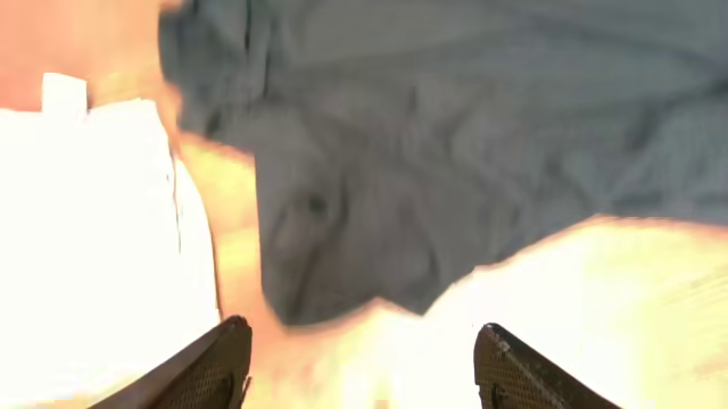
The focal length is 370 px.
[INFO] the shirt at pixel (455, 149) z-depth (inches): 15.8
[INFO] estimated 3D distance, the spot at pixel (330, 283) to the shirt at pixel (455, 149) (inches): 8.0
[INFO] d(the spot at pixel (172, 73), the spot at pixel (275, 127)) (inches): 5.2
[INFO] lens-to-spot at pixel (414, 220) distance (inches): 16.1
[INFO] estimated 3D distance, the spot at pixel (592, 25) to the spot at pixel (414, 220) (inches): 11.0
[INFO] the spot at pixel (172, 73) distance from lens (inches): 16.1
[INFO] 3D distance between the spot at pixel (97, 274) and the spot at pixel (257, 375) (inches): 8.0
